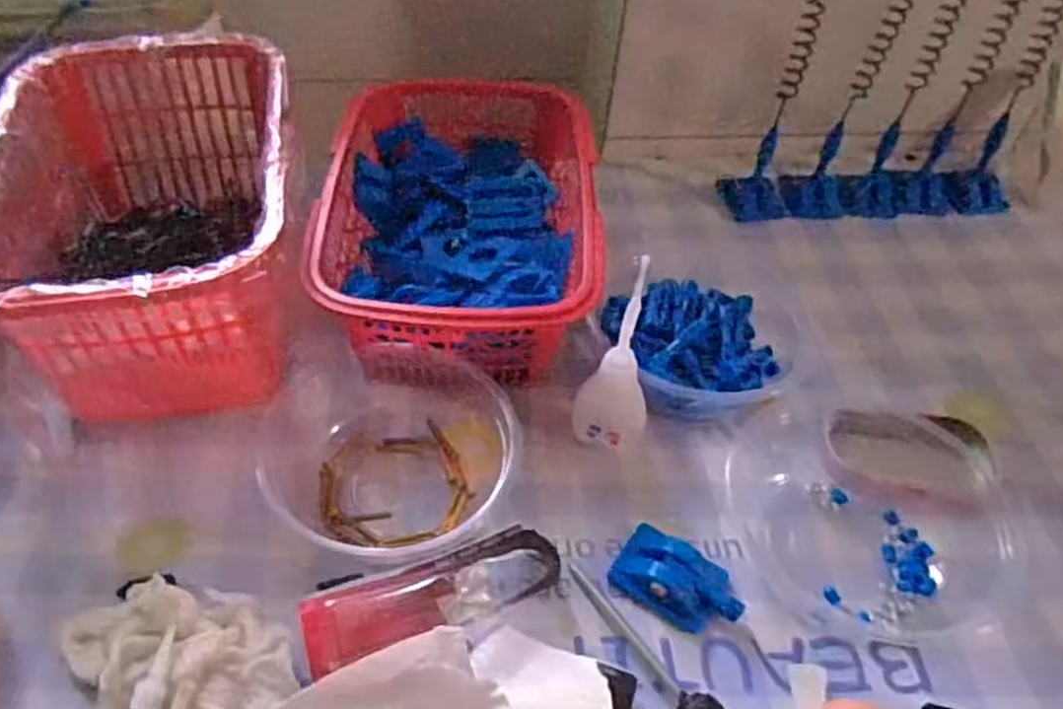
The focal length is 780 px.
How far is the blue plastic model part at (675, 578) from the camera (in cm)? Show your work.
Endpoints: (620, 549), (739, 619)
Physical span: about 6.1 cm
Apparent span = sqrt((739 - 620)^2 + (619 - 549)^2) = 138 px
Depth = focal length * physical span / apparent span = 780 * 6.1 / 138 = 34.5 cm
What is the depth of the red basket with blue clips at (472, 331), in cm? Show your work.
Endpoints: (501, 80), (501, 383)
Physical span: about 17.8 cm
Apparent span = 383 - 80 = 303 px
Depth = focal length * physical span / apparent span = 780 * 17.8 / 303 = 45.8 cm
